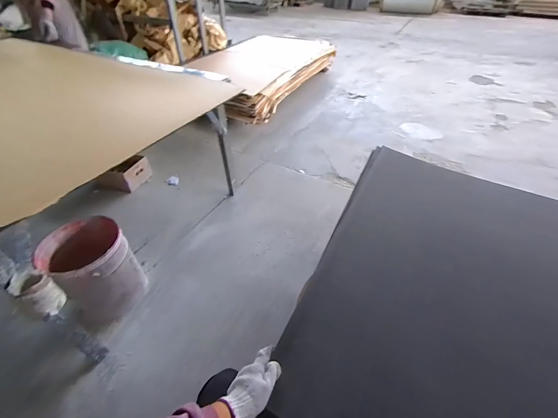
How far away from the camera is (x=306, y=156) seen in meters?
2.275

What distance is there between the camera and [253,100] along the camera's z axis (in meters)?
2.634

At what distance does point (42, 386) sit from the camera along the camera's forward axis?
102.2 cm

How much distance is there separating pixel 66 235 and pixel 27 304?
0.451m

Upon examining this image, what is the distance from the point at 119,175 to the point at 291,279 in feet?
4.874

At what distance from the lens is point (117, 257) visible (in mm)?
1111

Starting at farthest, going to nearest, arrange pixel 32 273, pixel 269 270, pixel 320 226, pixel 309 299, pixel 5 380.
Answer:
pixel 320 226 → pixel 269 270 → pixel 5 380 → pixel 32 273 → pixel 309 299

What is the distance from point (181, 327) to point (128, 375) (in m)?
0.256

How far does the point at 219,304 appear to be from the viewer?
52.36 inches

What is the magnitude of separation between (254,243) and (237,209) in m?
0.326

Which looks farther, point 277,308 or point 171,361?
point 277,308

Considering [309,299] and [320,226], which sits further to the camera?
[320,226]

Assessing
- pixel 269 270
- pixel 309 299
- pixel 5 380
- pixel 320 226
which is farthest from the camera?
pixel 320 226

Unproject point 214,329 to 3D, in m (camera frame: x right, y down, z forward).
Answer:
(-0.301, 0.565, 1.253)

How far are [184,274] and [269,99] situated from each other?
202.8 centimetres

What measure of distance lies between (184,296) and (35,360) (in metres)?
0.564

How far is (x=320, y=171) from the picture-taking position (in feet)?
7.412

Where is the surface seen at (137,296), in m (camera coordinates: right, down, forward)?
(-0.684, 0.423, 1.290)

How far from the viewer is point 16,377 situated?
98.0 cm

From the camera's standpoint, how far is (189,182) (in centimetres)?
208.8

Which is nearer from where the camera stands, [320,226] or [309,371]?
[309,371]

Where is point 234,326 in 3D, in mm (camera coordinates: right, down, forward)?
(-214, 558, 1272)

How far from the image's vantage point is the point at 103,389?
106.6cm
